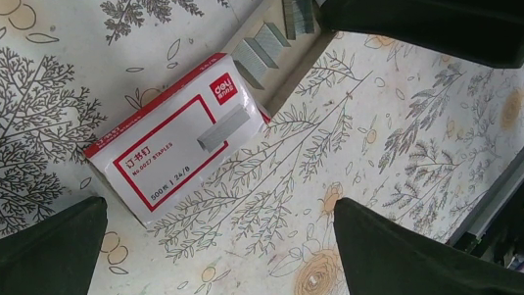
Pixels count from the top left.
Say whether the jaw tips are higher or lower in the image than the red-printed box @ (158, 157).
lower

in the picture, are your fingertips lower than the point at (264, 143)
yes

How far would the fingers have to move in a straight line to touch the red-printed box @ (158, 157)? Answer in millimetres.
29 mm

